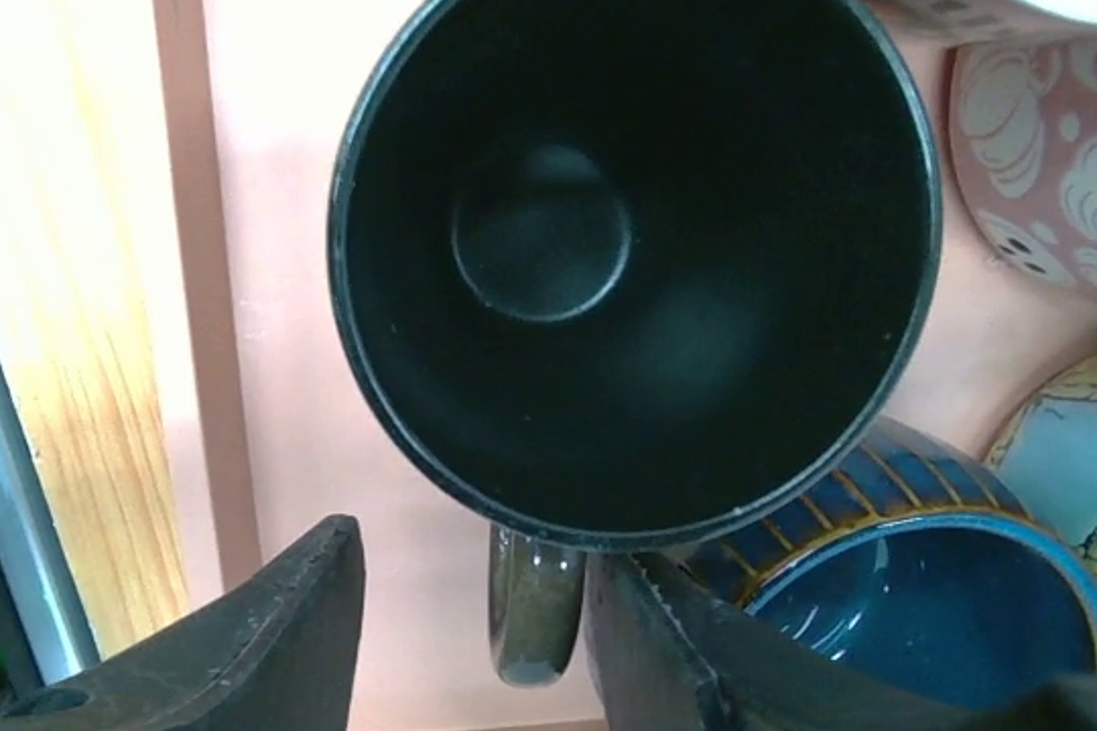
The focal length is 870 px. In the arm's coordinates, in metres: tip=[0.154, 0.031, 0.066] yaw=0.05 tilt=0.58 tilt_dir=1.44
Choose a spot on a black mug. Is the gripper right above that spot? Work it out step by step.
Black mug: pixel (636, 193)
Going straight down, the gripper lands at: (439, 464)
Gap right in the image ≈ 0.035 m
Gap up in the image ≈ 0.057 m
Image right, in the arm's axes = (cos(yaw), sin(yaw)) = (cos(0.05), sin(0.05)) = (0.999, 0.050)
Image up, in the arm's axes = (-sin(yaw), cos(yaw)) = (-0.050, 0.999)
Move = gap right * image right + gap up * image up = 0.035 * (0.999, 0.050) + 0.057 * (-0.050, 0.999) = (0.032, 0.059) m
Target = tip + move = (0.154, 0.031) + (0.032, 0.059) = (0.186, 0.090) m
Distance to move = sqrt(0.032^2 + 0.059^2) = 0.067 m
Lined up (within 0.02 m)? 0.067 >= 0.02, so no
